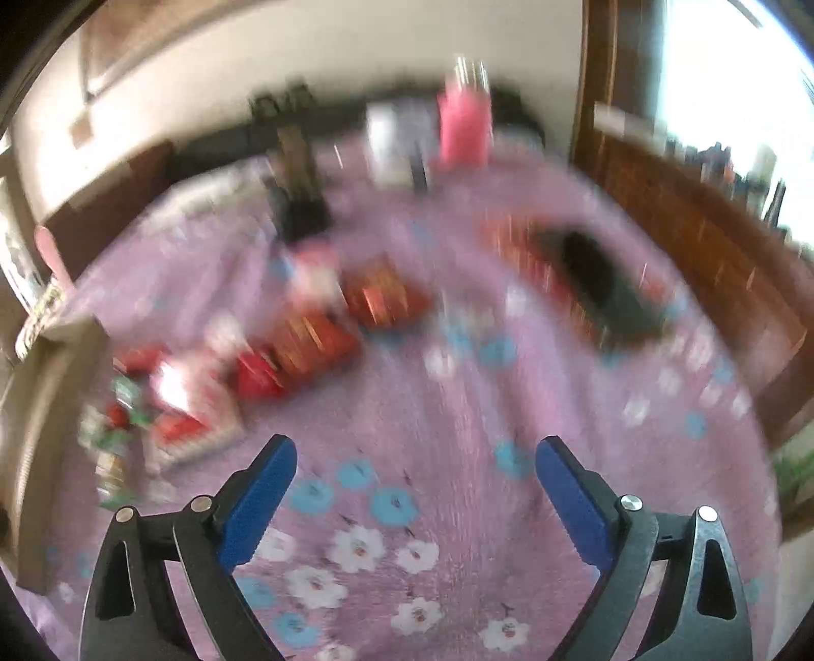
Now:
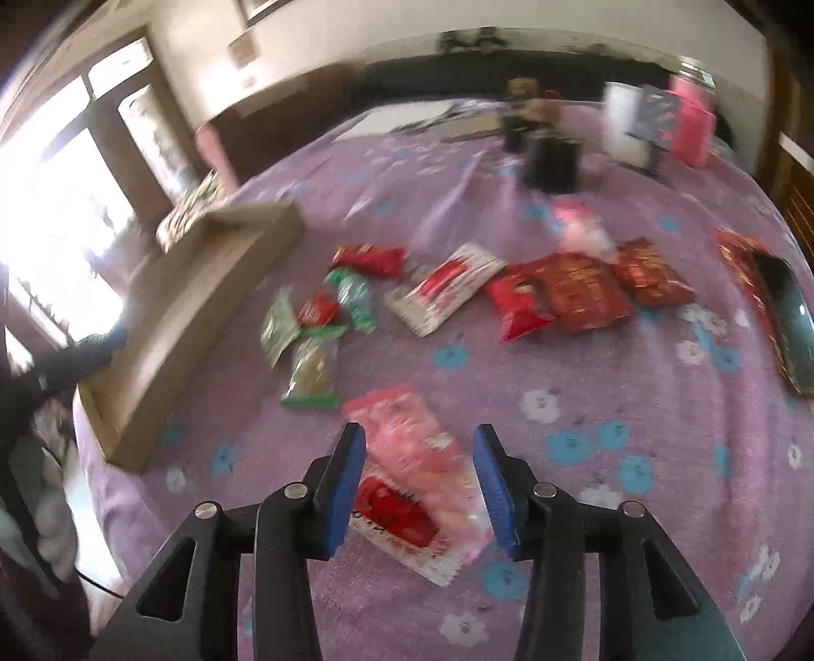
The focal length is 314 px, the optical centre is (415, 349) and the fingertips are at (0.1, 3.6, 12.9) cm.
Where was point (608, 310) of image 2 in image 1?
[330, 353]
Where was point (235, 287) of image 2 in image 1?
[62, 407]
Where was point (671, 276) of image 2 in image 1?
[406, 291]
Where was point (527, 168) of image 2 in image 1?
[274, 226]
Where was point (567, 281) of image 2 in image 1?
[293, 337]
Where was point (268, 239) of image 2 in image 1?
[76, 356]
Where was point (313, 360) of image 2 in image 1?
[112, 464]
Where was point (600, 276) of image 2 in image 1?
[325, 321]
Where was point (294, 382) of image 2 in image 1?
[106, 486]
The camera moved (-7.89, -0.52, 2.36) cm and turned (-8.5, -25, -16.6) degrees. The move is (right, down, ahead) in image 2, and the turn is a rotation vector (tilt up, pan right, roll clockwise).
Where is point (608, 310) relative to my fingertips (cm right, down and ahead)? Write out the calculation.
In image 1: (330, 353)
Lens distortion: too large to triangulate
Depth by eye ≈ 16.0 cm
Right of the camera ≈ 11.5 cm
Down from the camera ≈ -2.4 cm
Offset = (right, down, depth) − fingertips = (11.5, -2.4, 16.0) − (0.1, 3.6, 12.9) = (11.4, -6.0, 3.1) cm
Between the fingers? no
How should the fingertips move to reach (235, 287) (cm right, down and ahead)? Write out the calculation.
In image 1: (62, 407)
Lens distortion: too large to triangulate
Depth by eye ≈ 23.7 cm
Right of the camera ≈ -15.7 cm
Down from the camera ≈ -5.4 cm
Offset = (right, down, depth) − fingertips = (-15.7, -5.4, 23.7) − (0.1, 3.6, 12.9) = (-15.8, -9.0, 10.8) cm
Between the fingers? no
